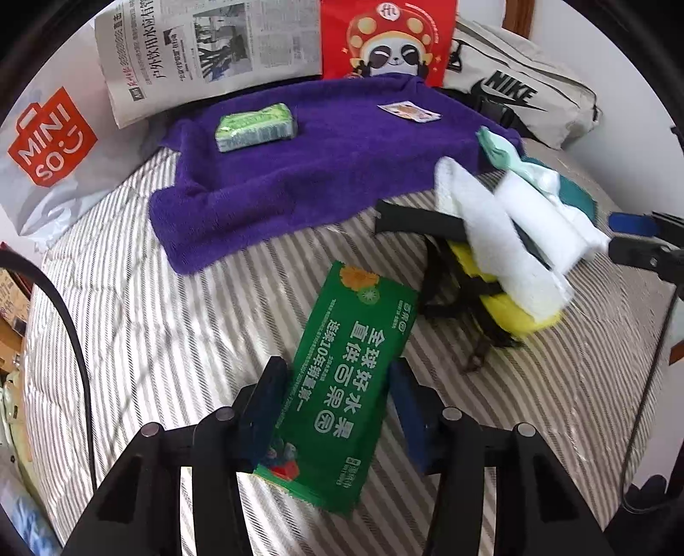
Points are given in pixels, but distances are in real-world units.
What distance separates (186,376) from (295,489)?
81 millimetres

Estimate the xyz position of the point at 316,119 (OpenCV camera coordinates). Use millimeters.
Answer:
(-24, -201, 246)

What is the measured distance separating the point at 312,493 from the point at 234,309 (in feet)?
0.341

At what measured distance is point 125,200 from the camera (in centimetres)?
19.4

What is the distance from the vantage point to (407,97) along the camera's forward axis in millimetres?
294

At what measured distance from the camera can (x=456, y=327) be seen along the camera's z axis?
0.136m

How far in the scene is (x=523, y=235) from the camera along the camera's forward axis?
0.472 ft

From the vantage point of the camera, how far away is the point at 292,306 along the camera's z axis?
0.463ft

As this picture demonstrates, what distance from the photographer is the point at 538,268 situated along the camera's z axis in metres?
0.105

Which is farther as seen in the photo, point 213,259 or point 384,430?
point 213,259

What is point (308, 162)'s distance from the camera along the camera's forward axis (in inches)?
5.64

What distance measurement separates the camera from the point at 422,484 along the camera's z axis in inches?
3.78

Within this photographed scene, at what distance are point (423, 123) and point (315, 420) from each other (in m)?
0.324

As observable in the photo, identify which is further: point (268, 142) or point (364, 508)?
point (268, 142)

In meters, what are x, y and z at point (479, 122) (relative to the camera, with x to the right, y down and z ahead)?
(0.174, -0.214, 0.234)

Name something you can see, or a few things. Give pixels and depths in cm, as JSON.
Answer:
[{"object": "flat green packet", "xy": [346, 377], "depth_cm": 12.0}]

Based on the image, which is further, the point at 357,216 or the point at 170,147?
the point at 170,147

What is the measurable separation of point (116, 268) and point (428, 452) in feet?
0.762
